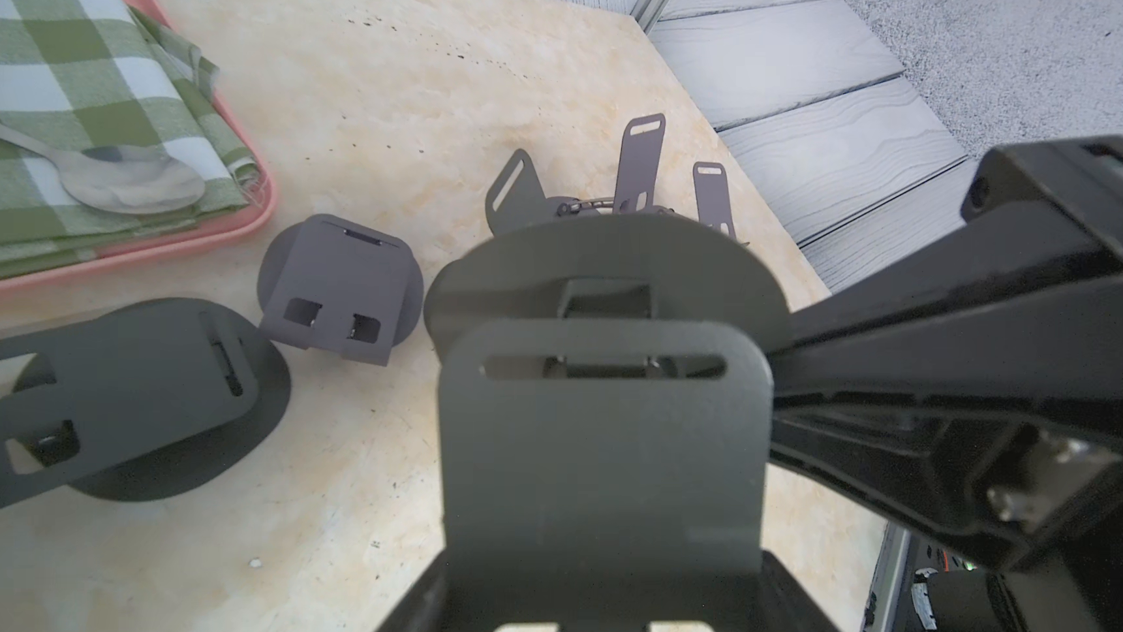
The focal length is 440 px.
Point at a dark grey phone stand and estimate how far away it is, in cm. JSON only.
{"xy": [340, 286], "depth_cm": 23.5}
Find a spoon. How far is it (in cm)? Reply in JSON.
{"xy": [127, 180], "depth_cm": 19.9}
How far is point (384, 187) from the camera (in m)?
0.30
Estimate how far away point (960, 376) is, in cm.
7.1
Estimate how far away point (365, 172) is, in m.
0.30
